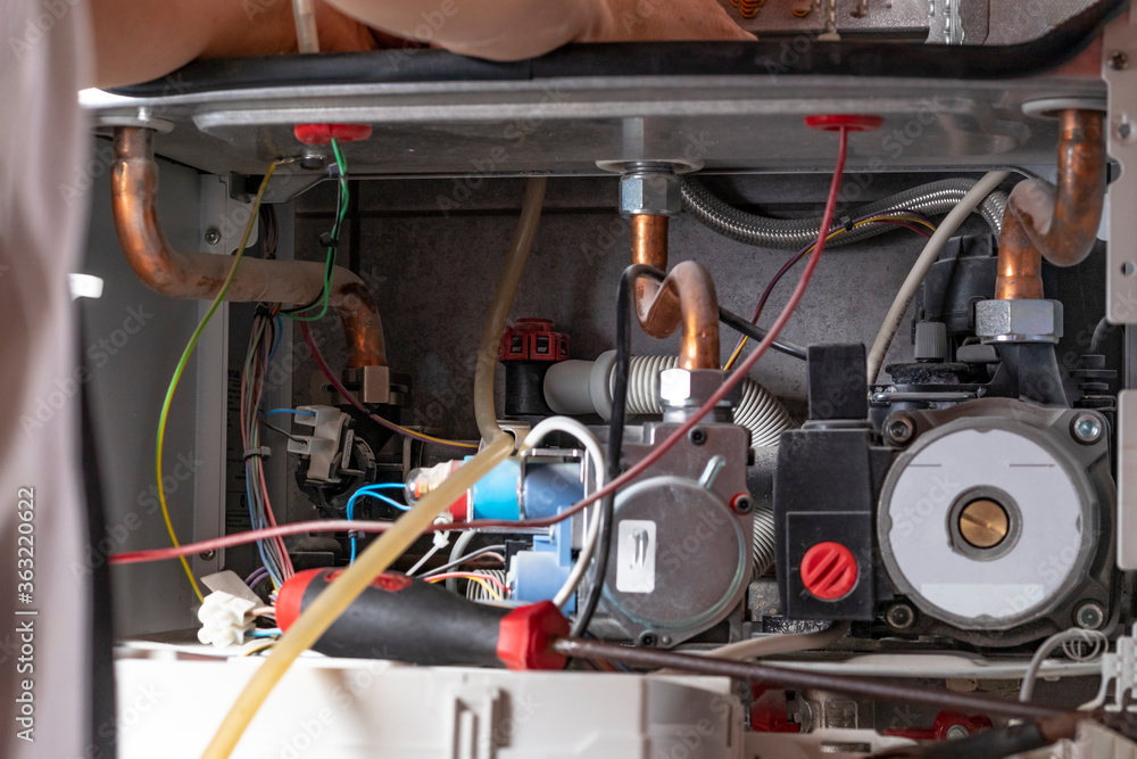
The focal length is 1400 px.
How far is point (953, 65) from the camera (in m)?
0.486
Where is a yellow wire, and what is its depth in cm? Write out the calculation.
Location: (182, 370)
Endpoints: (199, 599), (274, 162)
Apparent size = sqrt((274 - 199)^2 + (599 - 162)^2) = 443 px
Actual size: about 18.8 cm
Depth = focal length * actual size / apparent size = 1400 * 18.8 / 443 = 59.4 cm
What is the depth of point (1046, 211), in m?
0.518
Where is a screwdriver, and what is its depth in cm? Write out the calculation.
Location: (429, 625)
Endpoints: (276, 604), (567, 634)
Apparent size = sqrt((567 - 276)^2 + (634 - 604)^2) = 293 px
Actual size: about 10.0 cm
Depth = focal length * actual size / apparent size = 1400 * 10.0 / 293 = 47.8 cm
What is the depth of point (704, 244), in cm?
70.6
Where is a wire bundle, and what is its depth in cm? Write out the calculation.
Location: (254, 446)
Endpoints: (258, 307), (276, 587)
Apparent size = sqrt((276 - 258)^2 + (587 - 307)^2) = 281 px
Actual size: about 12.9 cm
Depth = focal length * actual size / apparent size = 1400 * 12.9 / 281 = 64.3 cm
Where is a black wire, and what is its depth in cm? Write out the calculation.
Location: (613, 442)
Endpoints: (582, 633), (637, 264)
Apparent size = sqrt((637 - 582)^2 + (633 - 264)^2) = 373 px
Actual size: about 13.7 cm
Depth = focal length * actual size / apparent size = 1400 * 13.7 / 373 = 51.4 cm
